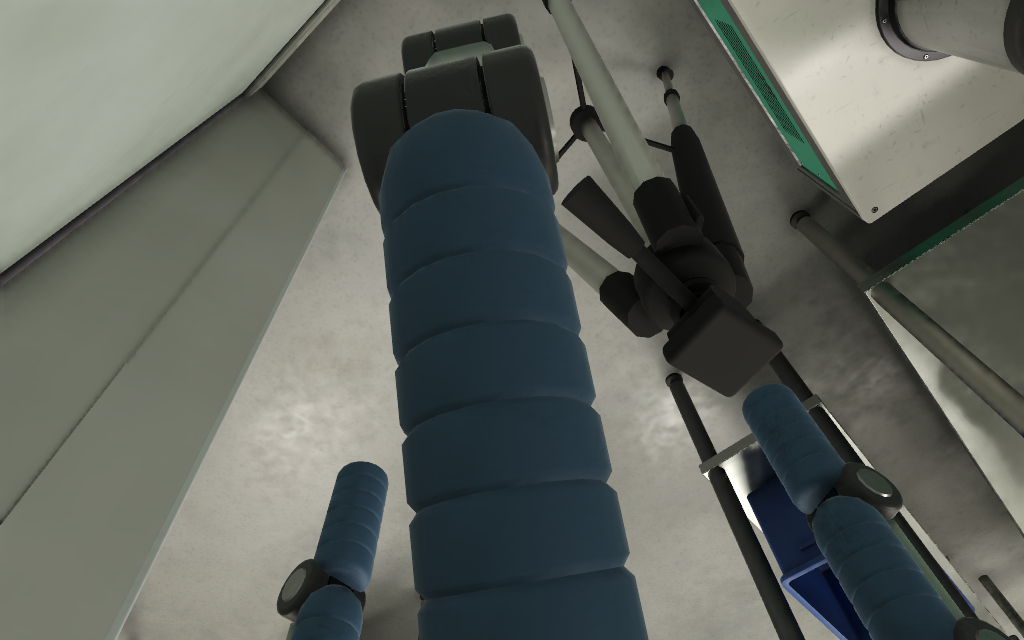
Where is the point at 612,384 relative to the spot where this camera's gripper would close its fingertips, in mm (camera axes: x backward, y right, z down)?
(-1457, 250, 159)

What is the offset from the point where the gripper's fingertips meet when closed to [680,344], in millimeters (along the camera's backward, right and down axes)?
(-131, 74, 5)

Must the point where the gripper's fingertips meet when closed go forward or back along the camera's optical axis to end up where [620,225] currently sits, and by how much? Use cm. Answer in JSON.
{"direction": "forward", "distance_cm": 14.1}

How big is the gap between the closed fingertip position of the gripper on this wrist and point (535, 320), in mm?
128

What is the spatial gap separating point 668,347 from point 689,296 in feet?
0.115

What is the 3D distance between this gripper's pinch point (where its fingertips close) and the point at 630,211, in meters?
0.311

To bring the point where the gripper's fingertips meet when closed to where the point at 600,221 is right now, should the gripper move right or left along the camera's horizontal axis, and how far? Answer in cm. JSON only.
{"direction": "right", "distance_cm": 3.6}

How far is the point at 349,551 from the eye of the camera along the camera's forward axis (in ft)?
0.544

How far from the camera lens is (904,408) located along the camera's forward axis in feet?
5.705

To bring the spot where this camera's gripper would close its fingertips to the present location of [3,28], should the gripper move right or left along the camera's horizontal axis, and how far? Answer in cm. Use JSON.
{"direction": "left", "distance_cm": 16.9}

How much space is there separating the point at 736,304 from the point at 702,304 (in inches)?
1.42

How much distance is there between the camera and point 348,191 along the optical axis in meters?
1.322

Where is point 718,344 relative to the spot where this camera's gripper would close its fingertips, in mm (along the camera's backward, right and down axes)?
(-129, 91, 5)

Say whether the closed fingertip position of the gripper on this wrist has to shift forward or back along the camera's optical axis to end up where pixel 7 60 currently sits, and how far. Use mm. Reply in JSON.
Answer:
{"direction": "forward", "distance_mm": 48}

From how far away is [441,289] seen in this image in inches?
1.89

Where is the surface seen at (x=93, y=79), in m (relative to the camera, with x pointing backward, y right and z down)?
(-0.325, -0.214, -0.123)

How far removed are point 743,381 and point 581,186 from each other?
12.6cm

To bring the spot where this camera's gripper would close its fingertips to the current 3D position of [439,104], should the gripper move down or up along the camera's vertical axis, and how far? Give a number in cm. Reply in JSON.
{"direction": "up", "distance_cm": 2.6}

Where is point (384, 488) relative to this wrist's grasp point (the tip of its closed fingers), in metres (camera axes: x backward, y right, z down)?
(-0.016, -0.046, 0.044)

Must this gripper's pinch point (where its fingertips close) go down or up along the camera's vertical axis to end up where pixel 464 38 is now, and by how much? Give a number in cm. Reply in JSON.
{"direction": "up", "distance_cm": 4.8}
